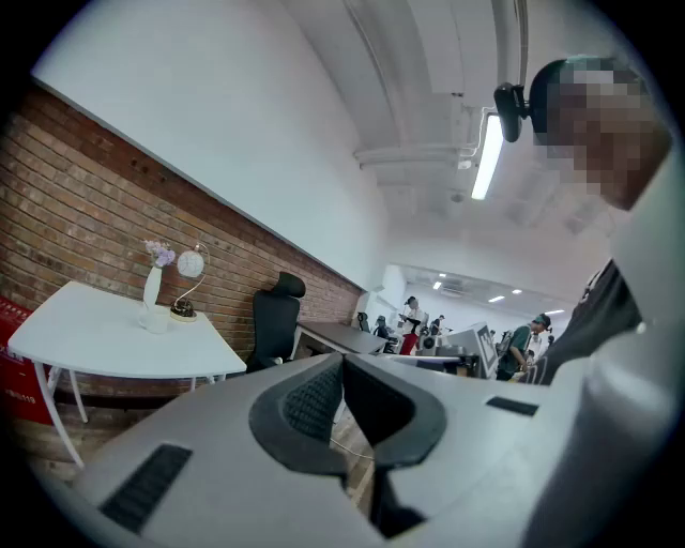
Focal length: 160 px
**Question:** Order the surface at (373,198) and the surface at (410,331) by distance to the camera: which is closest?
**Answer:** Should be the surface at (373,198).

**Question:** Quick one: the surface at (407,207) or the surface at (362,239), which is farther out from the camera?
**Answer:** The surface at (407,207) is more distant.

**Question:** checking depth order, the surface at (269,328) or the surface at (468,174) nearer the camera?
**Answer:** The surface at (269,328) is in front.

**Question:** The surface at (236,206): less than 160 centimeters from camera? True or false?
**Answer:** true

**Question:** Give me the direct distance from the surface at (269,328) to the surface at (468,174).
**Answer:** 295 centimeters or so.

